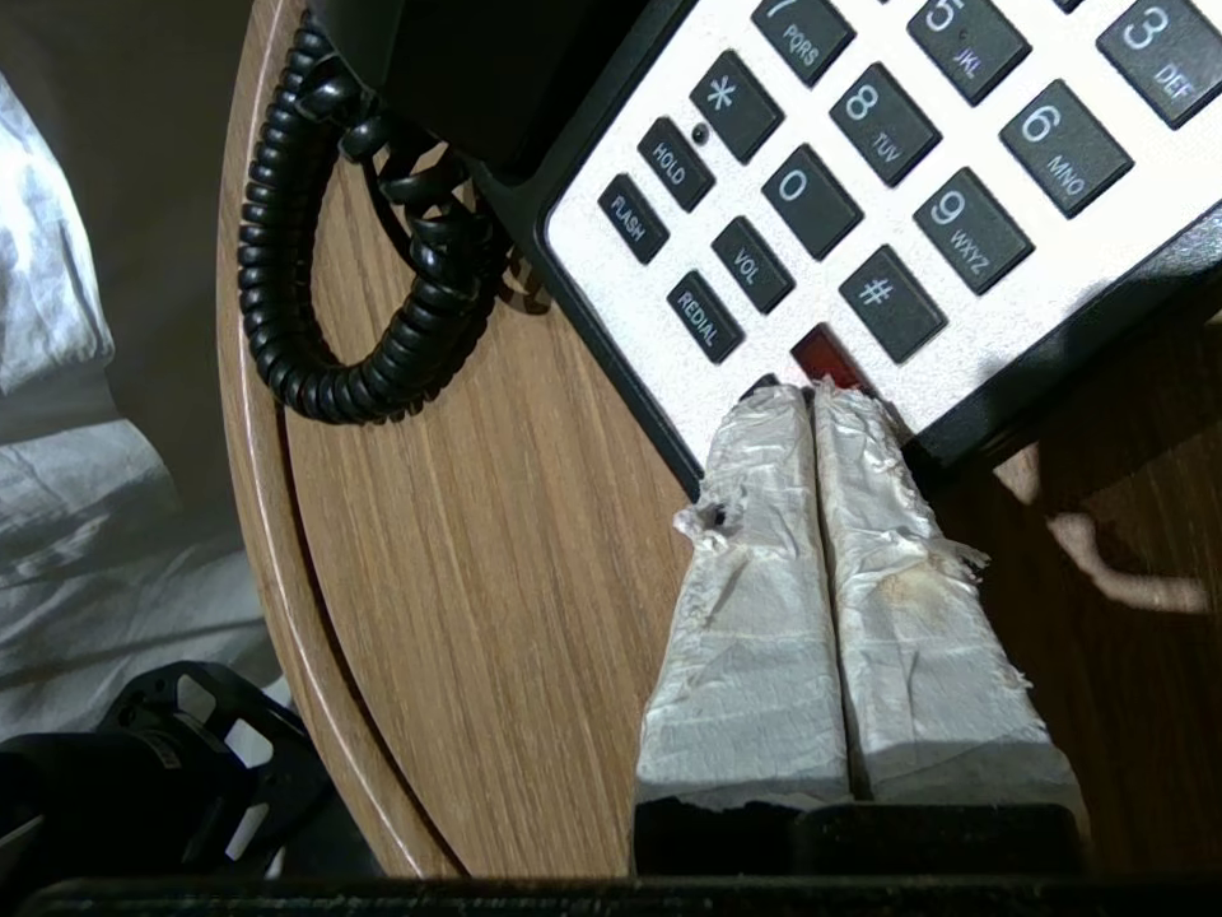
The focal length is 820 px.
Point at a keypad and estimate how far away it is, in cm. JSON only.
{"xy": [877, 116], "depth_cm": 11.6}
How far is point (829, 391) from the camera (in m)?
0.12
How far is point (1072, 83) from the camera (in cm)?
10.4
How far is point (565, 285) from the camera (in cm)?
15.4
